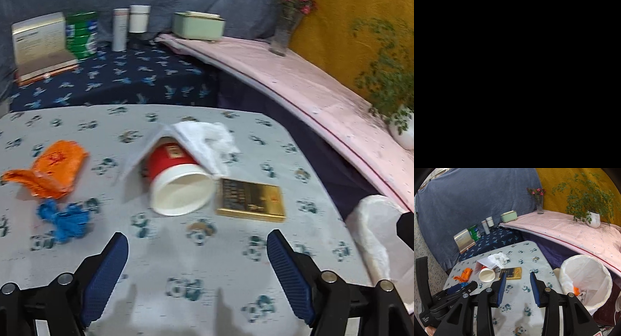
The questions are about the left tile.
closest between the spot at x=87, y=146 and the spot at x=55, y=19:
spot at x=87, y=146
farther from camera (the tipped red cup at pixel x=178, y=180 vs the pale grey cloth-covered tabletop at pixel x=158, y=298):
tipped red cup
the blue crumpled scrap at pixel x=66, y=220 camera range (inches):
7.9
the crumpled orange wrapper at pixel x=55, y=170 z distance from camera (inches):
9.7
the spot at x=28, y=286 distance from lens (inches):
5.8
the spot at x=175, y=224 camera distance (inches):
9.9
